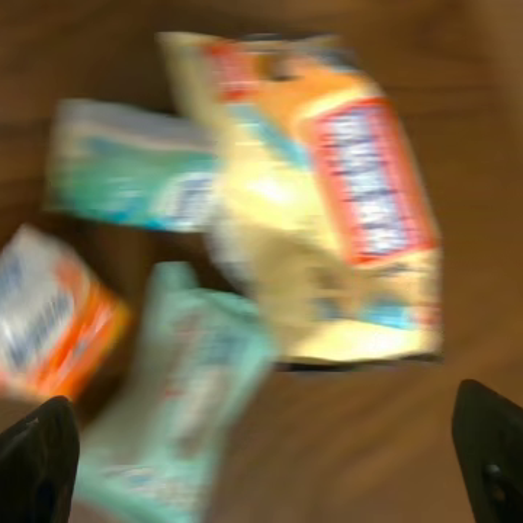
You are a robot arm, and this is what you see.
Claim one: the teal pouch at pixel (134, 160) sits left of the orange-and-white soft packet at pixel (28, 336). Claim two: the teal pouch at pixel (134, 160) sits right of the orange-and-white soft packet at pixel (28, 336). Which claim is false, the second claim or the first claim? the first claim
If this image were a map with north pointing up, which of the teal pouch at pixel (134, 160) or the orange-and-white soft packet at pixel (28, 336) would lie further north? the teal pouch
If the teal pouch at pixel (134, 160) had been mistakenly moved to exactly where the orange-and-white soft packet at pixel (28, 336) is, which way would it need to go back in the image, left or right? right
